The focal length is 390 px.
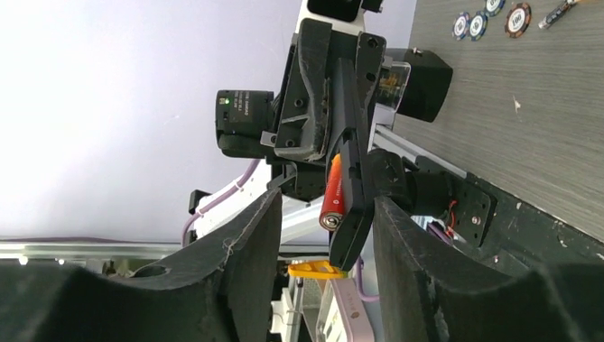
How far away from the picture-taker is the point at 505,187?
17.00 inches

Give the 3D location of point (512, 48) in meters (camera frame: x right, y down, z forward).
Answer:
(0.245, -0.143, 0.430)

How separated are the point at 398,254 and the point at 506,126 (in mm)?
413

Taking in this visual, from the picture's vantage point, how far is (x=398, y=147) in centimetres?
70.2

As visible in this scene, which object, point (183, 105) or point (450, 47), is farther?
point (183, 105)

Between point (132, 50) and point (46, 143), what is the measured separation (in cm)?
22.6

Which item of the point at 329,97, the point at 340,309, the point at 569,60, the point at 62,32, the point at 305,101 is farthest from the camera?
the point at 340,309

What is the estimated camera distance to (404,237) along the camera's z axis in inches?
3.83

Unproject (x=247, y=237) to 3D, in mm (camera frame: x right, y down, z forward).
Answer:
(-13, 16, 98)

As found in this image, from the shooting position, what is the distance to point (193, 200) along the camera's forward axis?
57.7cm

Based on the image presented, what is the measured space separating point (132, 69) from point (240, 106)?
17.70 inches

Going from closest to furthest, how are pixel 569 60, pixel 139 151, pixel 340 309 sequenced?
pixel 569 60, pixel 139 151, pixel 340 309

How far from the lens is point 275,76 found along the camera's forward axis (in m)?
0.747

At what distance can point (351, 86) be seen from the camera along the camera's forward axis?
0.219 metres

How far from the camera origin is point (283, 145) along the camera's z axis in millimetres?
269

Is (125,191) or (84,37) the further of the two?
(125,191)

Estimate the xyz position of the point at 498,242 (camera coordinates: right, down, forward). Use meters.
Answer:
(0.228, 0.083, 0.435)

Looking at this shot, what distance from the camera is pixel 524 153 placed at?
407 millimetres

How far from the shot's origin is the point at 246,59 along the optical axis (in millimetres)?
729

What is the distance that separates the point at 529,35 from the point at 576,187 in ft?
0.578

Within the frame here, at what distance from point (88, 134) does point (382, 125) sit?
0.549 m

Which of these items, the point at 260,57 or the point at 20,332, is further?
the point at 260,57

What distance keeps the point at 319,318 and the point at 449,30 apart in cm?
74.0
